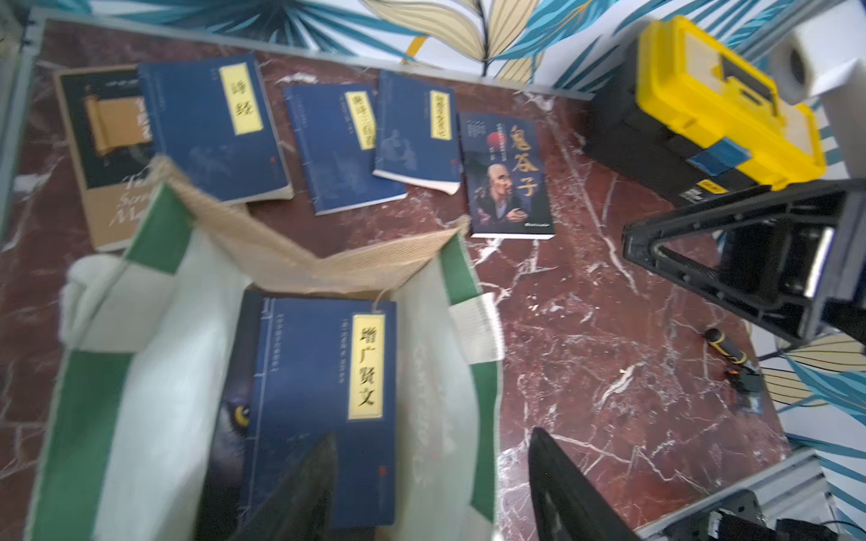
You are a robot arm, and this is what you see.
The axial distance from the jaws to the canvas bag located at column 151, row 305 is 65 mm.
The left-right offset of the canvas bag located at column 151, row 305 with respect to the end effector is 140 mm to the left.
